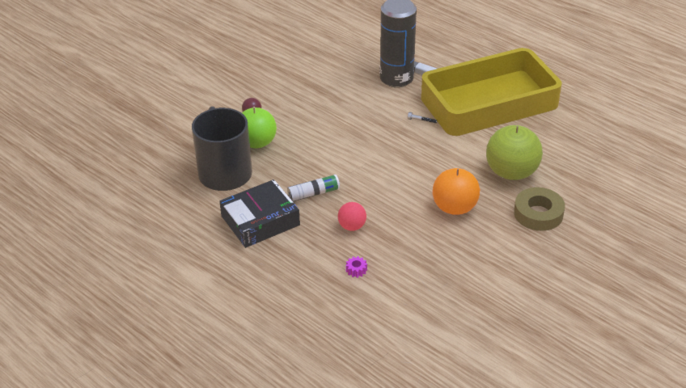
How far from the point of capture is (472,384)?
1211 millimetres

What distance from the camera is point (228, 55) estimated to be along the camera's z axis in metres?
1.709

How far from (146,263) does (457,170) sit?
422 millimetres

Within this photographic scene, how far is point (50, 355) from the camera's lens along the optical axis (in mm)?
1251

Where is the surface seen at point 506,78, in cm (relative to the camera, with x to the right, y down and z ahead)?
(25.5, -18.0, 164.7)

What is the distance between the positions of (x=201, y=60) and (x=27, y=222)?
1.396ft

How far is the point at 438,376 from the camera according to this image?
4.005ft

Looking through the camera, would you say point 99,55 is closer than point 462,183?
No

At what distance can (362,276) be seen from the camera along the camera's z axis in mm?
1338

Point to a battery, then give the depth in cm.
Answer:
(313,187), 144.0 cm

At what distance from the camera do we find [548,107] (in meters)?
1.582

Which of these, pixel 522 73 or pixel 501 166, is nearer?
pixel 501 166

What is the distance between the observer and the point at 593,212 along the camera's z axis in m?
1.422

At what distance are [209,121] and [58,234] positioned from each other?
0.835ft

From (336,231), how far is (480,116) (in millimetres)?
298

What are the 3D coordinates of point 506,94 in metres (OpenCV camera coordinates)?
(0.250, -0.153, 1.617)

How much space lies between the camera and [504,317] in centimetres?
128.6

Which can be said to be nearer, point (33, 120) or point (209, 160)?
point (209, 160)

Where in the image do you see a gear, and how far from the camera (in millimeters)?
(357, 263), 1349 millimeters
